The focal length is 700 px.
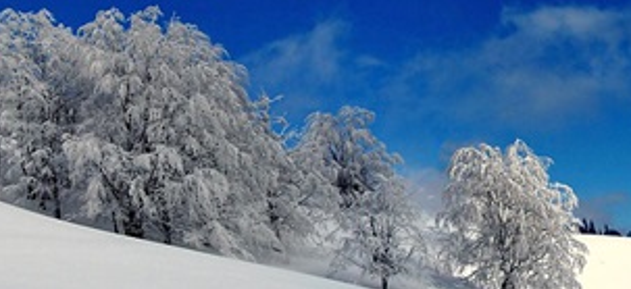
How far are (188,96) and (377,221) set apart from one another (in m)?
10.2

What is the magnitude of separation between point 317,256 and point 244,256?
21.2 feet

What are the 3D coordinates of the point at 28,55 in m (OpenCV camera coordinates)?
(-13.24, -4.18, 36.22)

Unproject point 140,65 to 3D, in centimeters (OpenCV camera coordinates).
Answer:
(-739, -341, 3243)

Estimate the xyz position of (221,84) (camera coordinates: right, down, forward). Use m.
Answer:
(-4.22, -2.80, 34.19)

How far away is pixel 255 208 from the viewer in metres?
32.0

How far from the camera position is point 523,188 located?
36.0 m

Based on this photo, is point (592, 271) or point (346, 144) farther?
point (592, 271)

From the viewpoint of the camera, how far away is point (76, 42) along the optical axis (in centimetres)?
3441

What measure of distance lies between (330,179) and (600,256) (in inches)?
1082

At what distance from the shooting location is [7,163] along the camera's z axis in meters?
33.2

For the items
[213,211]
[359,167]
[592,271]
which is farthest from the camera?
[592,271]

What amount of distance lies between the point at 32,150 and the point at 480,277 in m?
21.6

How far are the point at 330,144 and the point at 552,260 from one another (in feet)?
42.4

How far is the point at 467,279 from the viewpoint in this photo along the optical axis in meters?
37.3

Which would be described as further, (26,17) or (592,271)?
(592,271)

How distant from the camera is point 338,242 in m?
34.8

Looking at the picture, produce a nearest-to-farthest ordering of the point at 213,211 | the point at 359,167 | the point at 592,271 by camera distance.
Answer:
the point at 213,211 < the point at 359,167 < the point at 592,271

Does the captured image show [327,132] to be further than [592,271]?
No

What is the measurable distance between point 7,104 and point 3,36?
12.3ft

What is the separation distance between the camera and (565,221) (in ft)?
116

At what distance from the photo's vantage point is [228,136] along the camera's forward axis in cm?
3436

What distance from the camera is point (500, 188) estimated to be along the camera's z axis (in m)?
36.0
